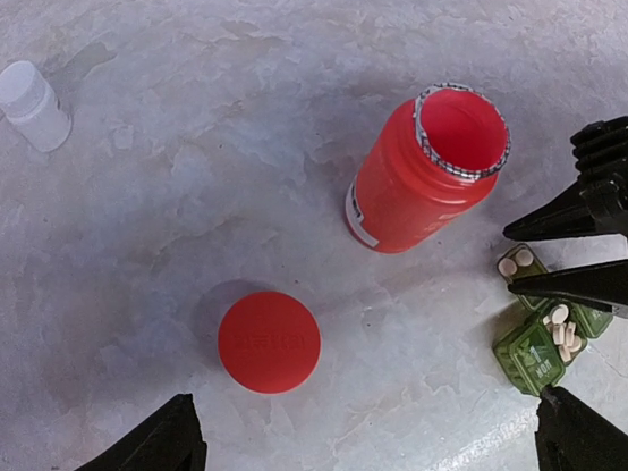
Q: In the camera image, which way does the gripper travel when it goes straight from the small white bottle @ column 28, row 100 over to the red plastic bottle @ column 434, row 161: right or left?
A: right
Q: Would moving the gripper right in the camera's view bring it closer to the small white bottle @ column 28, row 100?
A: no
